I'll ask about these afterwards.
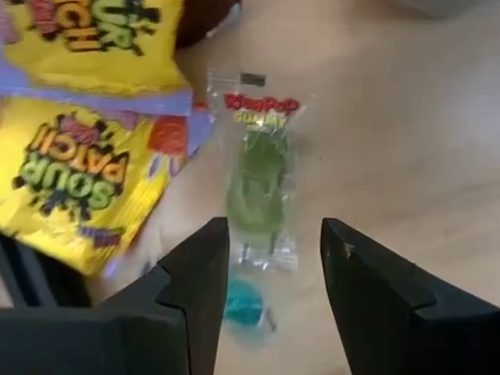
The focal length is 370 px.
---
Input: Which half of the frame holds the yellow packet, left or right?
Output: Left
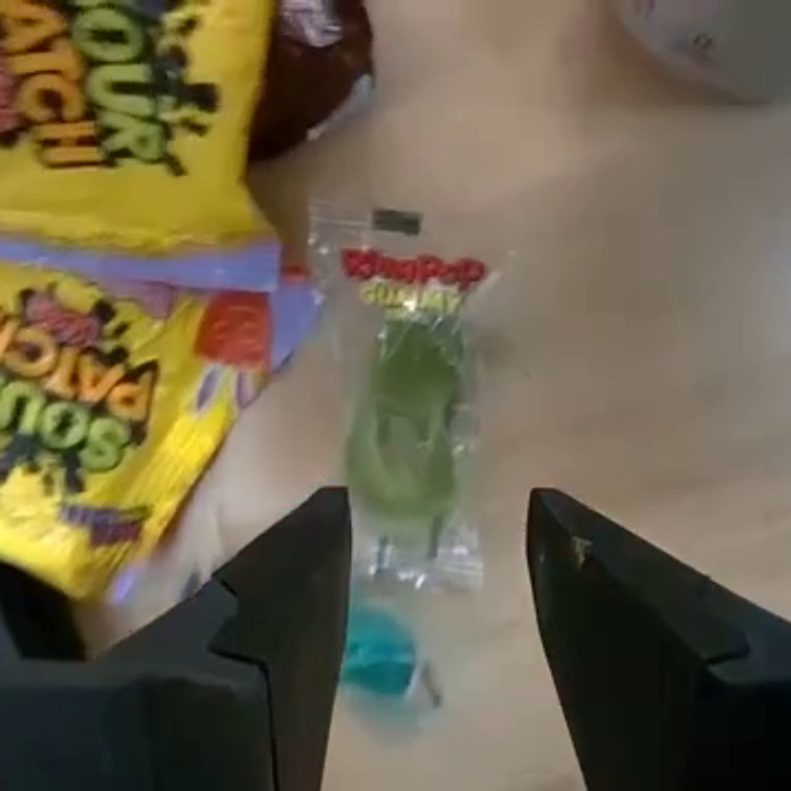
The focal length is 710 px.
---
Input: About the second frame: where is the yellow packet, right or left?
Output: Left
